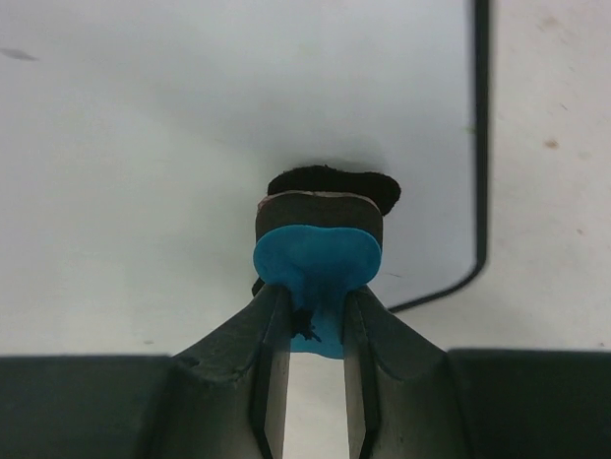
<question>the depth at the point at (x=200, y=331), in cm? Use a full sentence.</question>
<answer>The point at (x=200, y=331) has a depth from the camera of 20.0cm.</answer>
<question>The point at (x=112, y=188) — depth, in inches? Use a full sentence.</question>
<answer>From where the picture was taken, the point at (x=112, y=188) is about 6.9in away.</answer>
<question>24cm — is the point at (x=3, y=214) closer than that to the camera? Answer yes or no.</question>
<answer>yes</answer>
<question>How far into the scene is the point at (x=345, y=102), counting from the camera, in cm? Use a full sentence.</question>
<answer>Relative to the camera, the point at (x=345, y=102) sits at a depth of 16.2cm.</answer>
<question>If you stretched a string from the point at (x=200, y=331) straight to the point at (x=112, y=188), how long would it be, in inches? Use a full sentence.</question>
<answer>The estimated distance from the point at (x=112, y=188) to the point at (x=200, y=331) is 2.9in.</answer>
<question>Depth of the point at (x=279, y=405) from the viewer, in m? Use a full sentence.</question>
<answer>Looking through the camera, the point at (x=279, y=405) is about 0.095m away.</answer>
